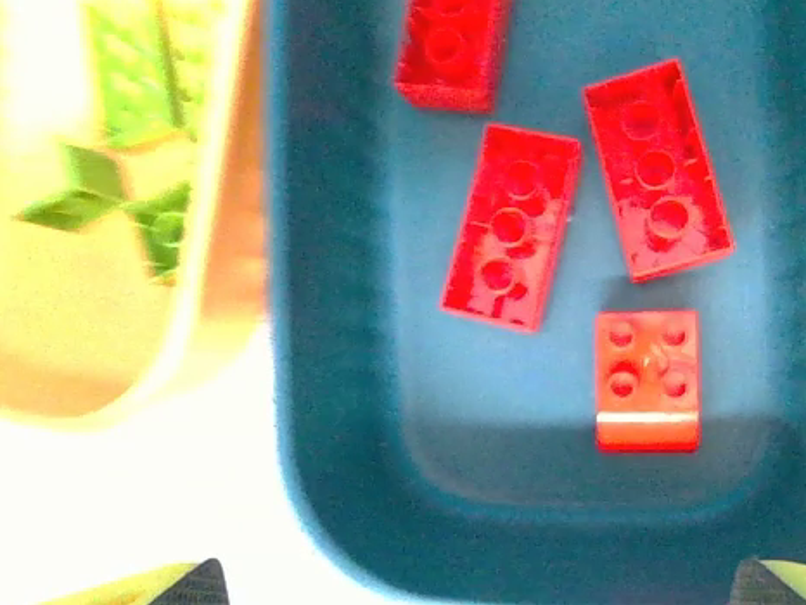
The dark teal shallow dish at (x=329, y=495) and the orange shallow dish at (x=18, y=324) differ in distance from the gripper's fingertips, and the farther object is the orange shallow dish.
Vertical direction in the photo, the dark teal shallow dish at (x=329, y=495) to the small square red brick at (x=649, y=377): up.
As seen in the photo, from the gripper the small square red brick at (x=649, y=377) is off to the right.
